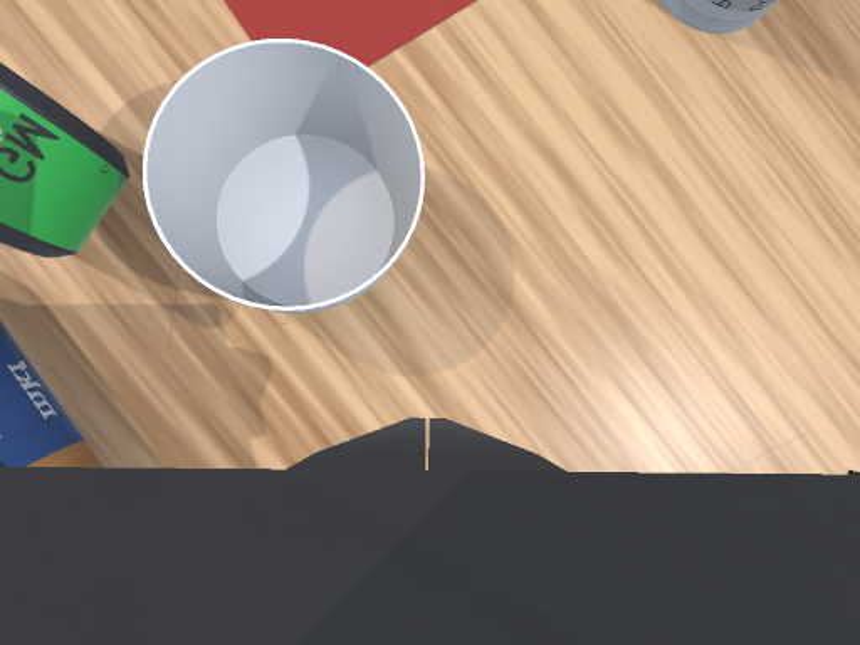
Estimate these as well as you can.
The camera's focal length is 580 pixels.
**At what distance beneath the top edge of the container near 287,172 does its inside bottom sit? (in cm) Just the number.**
5.3

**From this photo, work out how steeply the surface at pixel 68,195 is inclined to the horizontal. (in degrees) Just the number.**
78

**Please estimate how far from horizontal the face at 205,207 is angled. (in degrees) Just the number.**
84

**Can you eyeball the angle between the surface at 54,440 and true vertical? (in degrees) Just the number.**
19

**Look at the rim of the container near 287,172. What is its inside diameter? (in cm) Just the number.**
6.8

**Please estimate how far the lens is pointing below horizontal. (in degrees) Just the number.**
83

